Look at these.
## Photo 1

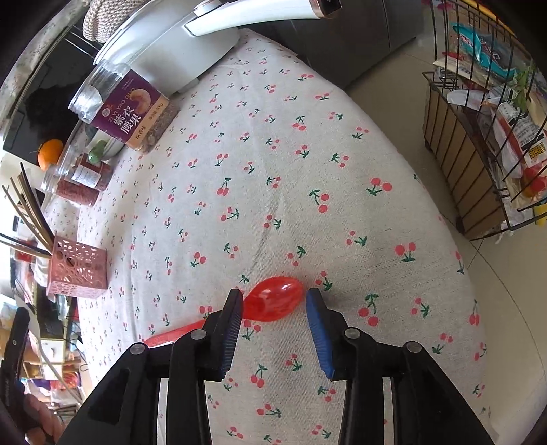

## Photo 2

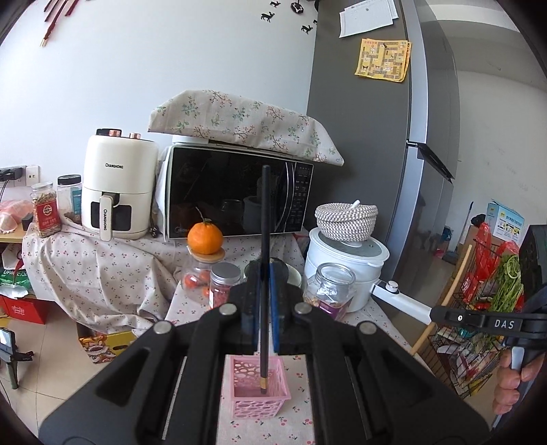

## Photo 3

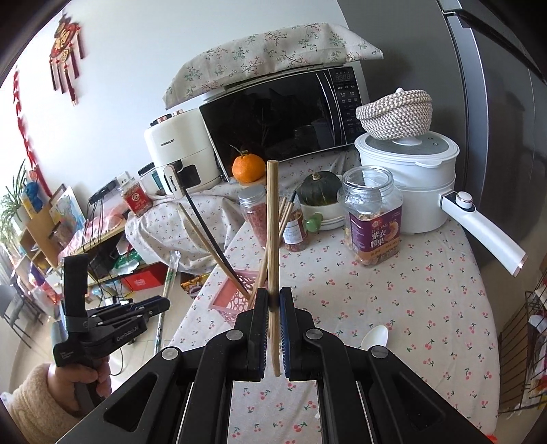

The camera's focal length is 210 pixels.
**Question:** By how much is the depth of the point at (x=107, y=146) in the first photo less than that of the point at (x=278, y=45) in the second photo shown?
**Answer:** 19.8 inches

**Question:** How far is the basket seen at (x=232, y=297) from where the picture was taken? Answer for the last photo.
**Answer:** around 12.8 inches

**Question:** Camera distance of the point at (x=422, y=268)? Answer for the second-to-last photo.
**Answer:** around 35.0 inches

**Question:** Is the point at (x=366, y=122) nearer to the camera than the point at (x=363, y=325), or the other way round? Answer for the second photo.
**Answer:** the point at (x=363, y=325)

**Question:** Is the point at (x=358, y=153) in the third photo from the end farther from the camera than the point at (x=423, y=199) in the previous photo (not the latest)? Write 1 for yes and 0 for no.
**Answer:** 0

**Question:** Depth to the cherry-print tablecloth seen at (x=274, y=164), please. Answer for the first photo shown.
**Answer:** around 6.3 inches

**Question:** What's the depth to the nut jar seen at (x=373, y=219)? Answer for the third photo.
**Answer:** around 11.7 inches

